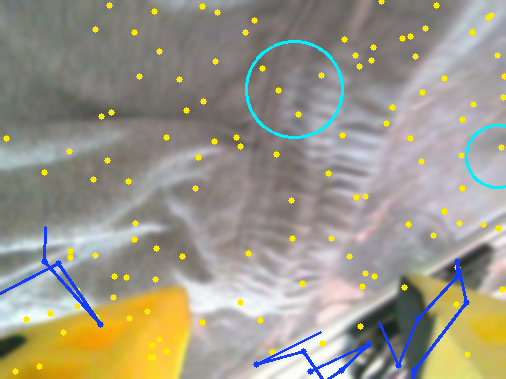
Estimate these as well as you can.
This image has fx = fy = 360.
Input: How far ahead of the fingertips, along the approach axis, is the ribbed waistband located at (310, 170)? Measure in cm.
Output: 9.7 cm.
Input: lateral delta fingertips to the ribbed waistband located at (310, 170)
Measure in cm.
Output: Right 0.9 cm.
